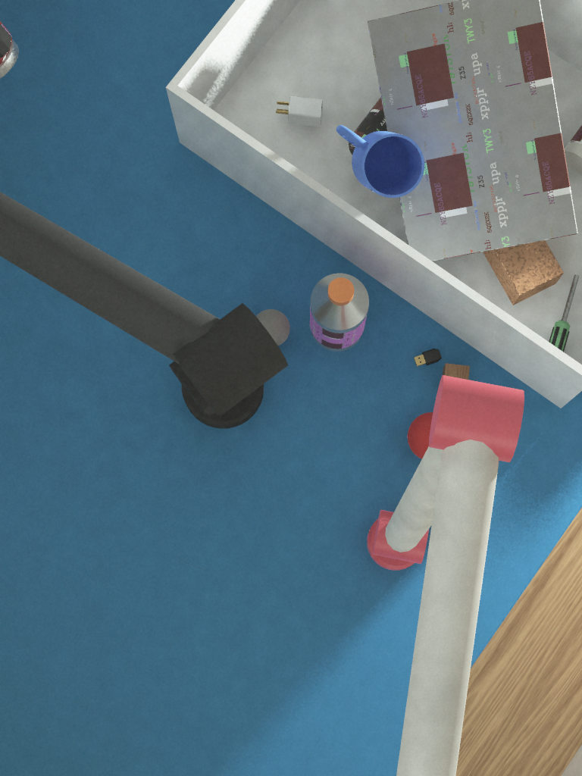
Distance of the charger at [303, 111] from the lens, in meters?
1.60 m
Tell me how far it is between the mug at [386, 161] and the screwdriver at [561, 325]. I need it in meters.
0.30 m
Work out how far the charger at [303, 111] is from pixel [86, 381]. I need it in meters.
0.44 m
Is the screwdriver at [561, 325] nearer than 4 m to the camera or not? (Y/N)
Y
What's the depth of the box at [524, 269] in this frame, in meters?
1.54 m
